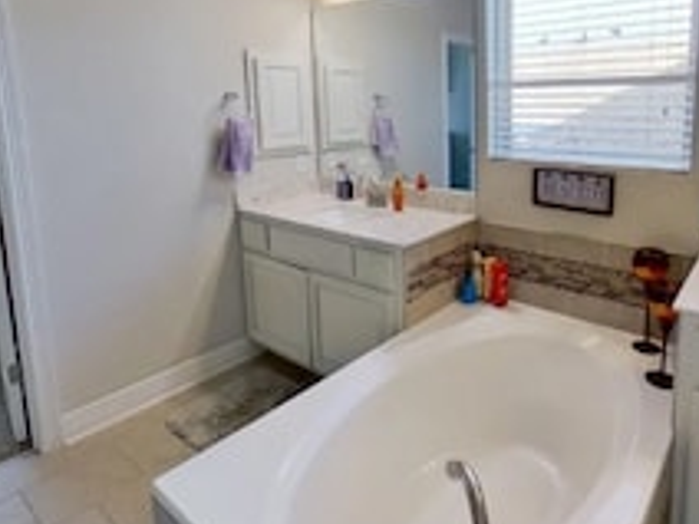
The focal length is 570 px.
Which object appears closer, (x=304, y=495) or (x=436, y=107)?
(x=304, y=495)

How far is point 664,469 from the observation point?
1449mm

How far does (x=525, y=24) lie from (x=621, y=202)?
82 cm

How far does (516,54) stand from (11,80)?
1865 mm

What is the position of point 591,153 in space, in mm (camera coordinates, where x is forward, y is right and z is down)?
(1957, 972, -424)

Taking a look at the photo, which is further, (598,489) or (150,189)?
(150,189)

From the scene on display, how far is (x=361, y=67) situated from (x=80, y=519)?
2082 mm

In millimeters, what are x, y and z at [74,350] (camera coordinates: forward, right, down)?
(2835, -969, 285)

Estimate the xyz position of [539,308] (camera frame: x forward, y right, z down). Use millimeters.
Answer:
(2285, 851, 173)

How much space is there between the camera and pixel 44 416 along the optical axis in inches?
111

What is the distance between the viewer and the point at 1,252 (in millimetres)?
2674

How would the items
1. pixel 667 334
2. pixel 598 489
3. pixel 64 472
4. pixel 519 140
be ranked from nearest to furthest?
pixel 598 489, pixel 667 334, pixel 519 140, pixel 64 472

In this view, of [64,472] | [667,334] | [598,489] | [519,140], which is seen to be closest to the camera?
[598,489]

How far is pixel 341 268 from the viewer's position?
8.49 ft

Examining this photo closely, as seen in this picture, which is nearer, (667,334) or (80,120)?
(667,334)

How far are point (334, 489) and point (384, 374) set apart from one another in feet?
1.17

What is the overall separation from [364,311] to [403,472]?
70cm

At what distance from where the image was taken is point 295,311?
116 inches

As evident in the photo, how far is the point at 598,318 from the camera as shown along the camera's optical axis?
208 centimetres

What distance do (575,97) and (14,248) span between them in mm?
2200

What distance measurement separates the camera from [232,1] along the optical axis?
2.78 metres

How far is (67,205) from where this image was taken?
8.76 feet

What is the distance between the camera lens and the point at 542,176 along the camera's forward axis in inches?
84.4
